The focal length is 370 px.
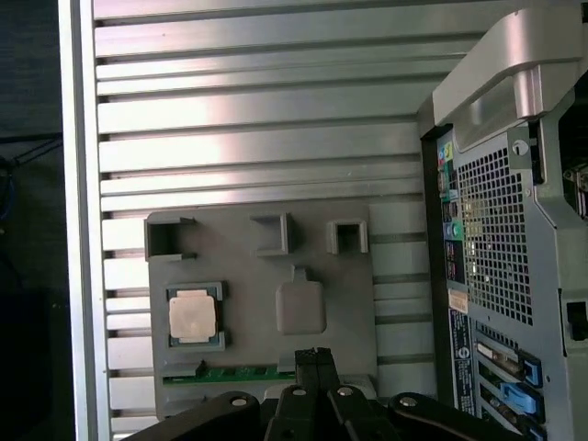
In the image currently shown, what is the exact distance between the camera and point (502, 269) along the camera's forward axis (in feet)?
0.804

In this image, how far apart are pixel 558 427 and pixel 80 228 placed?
0.415 meters

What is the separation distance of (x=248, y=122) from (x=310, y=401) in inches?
12.13

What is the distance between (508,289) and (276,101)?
264mm

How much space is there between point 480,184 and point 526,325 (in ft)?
0.340

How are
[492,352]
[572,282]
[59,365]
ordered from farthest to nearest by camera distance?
[59,365], [492,352], [572,282]

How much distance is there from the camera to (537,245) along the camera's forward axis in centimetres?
20.4

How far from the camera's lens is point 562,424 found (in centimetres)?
19.3

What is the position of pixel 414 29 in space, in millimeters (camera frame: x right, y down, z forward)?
(124, -196, 364)

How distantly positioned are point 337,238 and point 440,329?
0.133m

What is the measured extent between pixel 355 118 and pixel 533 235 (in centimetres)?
20.8

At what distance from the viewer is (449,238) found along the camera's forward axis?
1.080 feet

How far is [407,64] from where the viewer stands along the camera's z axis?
363mm

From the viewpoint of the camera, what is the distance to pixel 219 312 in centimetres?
35.5

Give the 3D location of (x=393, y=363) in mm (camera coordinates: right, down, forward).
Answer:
(99, 136, 356)

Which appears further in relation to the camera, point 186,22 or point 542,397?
point 186,22

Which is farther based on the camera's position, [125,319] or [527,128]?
[125,319]

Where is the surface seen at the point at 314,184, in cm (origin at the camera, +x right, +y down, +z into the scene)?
(2.2, -4.0, 36.4)

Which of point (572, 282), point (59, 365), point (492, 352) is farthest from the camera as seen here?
point (59, 365)

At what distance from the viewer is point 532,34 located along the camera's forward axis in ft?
0.632

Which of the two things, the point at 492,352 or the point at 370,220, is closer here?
the point at 492,352

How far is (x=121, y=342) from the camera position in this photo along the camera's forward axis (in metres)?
0.364

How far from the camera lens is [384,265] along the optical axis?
359mm
